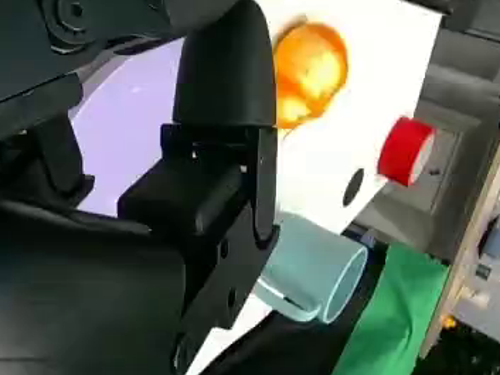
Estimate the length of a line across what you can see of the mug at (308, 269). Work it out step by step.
Actual span: about 8.7 cm
Edges: (287, 317), (326, 231)
Apparent span = sqrt((326 - 287)^2 + (317 - 231)^2) = 94 px
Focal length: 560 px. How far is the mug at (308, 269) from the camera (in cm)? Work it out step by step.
Depth = focal length * actual span / apparent span = 560 * 8.7 / 94 = 51.8 cm
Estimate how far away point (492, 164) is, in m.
1.872
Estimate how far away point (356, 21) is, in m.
0.529
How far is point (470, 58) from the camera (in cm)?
212.3
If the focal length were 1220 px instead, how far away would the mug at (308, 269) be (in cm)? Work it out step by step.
Depth = focal length * actual span / apparent span = 1220 * 8.7 / 94 = 112.9 cm
